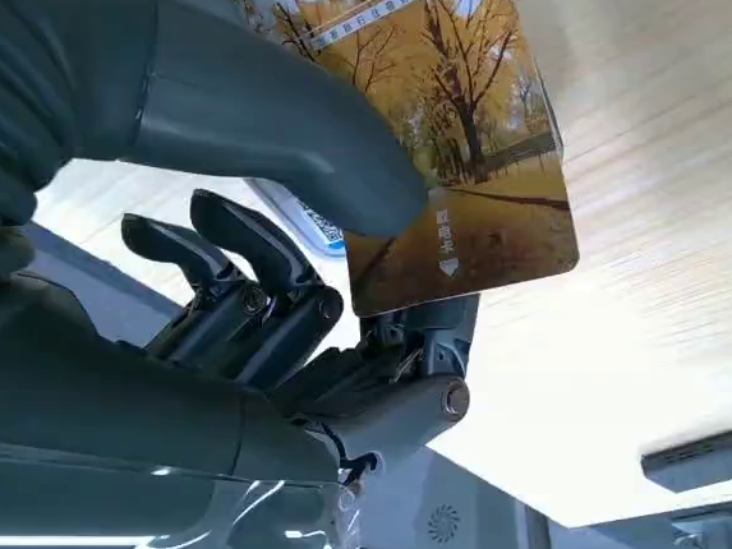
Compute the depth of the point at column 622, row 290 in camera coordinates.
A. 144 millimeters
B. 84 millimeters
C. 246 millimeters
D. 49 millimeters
C
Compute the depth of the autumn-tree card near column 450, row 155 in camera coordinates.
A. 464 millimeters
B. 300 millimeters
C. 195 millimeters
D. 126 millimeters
D
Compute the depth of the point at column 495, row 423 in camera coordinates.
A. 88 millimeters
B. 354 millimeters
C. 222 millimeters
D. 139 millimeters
B
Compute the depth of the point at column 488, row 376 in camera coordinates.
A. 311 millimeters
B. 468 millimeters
A
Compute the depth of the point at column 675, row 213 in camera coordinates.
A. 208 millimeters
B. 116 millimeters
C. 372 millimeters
A
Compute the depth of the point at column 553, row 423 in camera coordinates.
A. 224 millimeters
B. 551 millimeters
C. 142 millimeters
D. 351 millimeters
D
